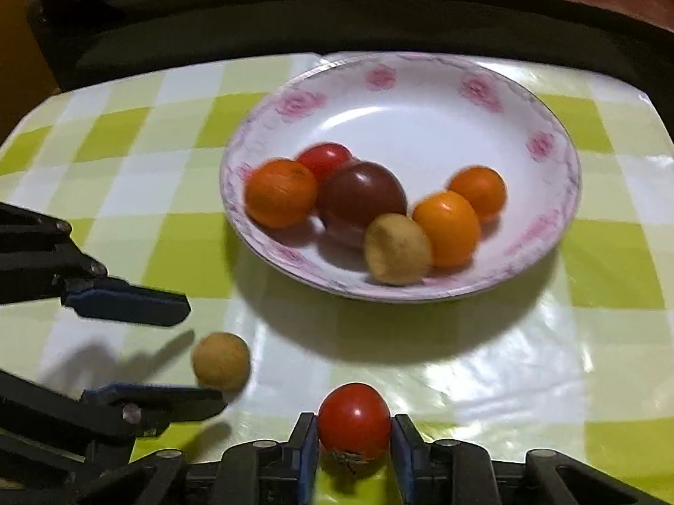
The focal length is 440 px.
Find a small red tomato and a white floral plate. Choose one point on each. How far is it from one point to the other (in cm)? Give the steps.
Small red tomato: at (354, 423), depth ≈ 14.0 cm
White floral plate: at (423, 115), depth ≈ 25.0 cm
Offset in the image plane ≈ 16.4 cm
Depth offset = 25.0 - 14.0 = 11.0 cm
Distance = √(offset in the image plane² + depth offset²) = √(16.4² + 11.0²) = 19.7 cm
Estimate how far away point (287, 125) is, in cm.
24.2
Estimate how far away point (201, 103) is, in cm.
28.4
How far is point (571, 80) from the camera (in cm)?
26.6
